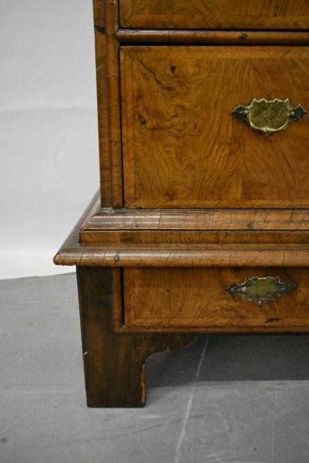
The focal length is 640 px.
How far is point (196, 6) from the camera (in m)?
0.878
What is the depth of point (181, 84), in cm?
91.4
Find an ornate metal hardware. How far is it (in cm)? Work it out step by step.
Location: (269, 114)
Endpoints: (233, 115), (306, 112)
Size in the image = √((306 - 233)² + (115 - 112)²) = 73 px
Real size ≈ 10.5 cm
Depth = focal length · real size / size in the image = 640 · 10.5 / 73 = 92.1 cm
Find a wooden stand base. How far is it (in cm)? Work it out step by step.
Location: (114, 348)
Endpoints: (89, 267), (133, 406)
Size in the image = √((133 - 89)² + (406 - 267)²) = 146 px
Real size ≈ 23.3 cm
Depth = focal length · real size / size in the image = 640 · 23.3 / 146 = 102.1 cm
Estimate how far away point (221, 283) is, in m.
0.982
